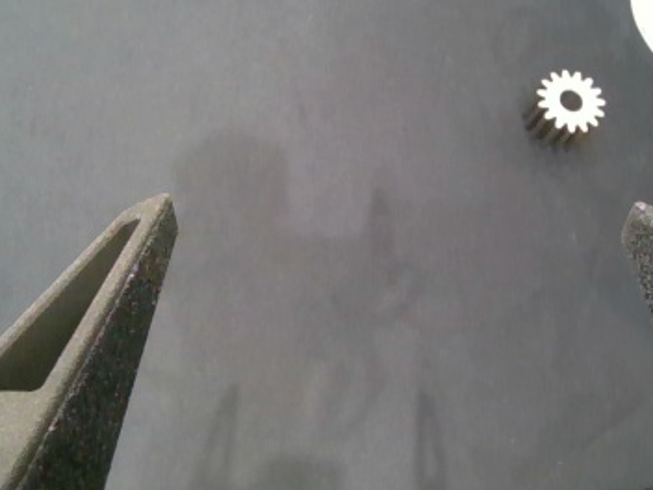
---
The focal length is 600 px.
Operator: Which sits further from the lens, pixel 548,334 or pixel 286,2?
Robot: Pixel 286,2
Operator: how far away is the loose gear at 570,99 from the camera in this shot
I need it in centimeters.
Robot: Approx. 36.6cm
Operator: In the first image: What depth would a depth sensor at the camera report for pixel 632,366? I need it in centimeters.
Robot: Approx. 34.1cm
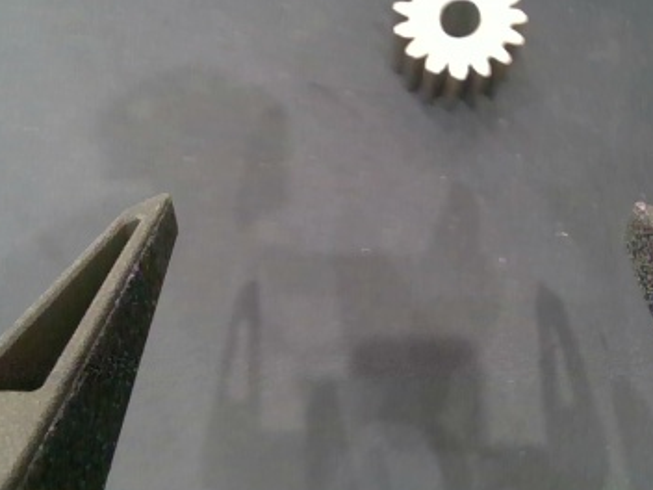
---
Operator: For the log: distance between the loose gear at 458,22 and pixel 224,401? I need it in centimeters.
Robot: Approx. 15.3cm
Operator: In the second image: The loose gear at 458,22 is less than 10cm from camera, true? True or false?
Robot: False
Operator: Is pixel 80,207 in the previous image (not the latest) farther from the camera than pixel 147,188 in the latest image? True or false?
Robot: True
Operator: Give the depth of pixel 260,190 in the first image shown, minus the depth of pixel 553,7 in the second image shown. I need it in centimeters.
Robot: 13.5cm
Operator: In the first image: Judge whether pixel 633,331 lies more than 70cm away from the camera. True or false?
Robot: False
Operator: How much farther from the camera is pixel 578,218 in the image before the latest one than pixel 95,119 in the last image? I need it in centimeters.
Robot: 14.1cm
